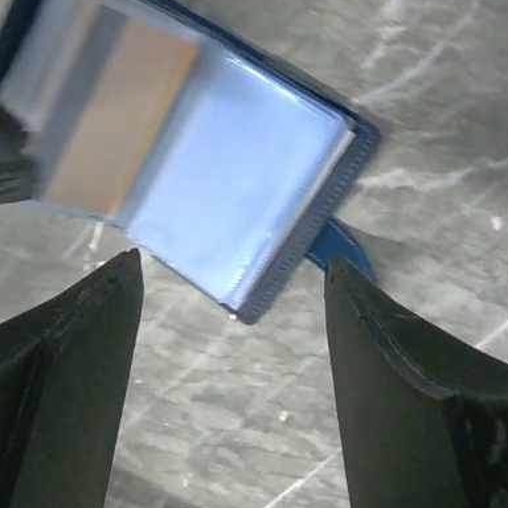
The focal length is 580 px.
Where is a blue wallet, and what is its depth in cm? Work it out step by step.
Pixel: (197, 146)
Opposite edges: (129, 238), (244, 42)
Span in pixels = √((244 - 129)² + (238 - 42)²) = 227 px
Real span ≈ 10.3 cm
Distance = focal length × real span / span in pixels = 580 × 10.3 / 227 = 26.3 cm
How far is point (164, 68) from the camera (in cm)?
24.1
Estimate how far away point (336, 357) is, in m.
0.12
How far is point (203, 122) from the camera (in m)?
0.25
